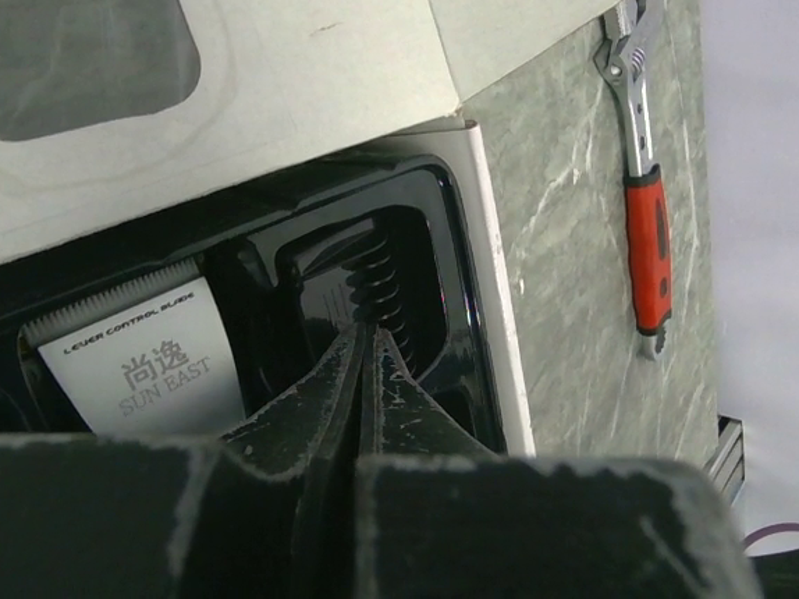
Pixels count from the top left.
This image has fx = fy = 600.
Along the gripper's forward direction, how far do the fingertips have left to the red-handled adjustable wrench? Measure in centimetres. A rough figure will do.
23
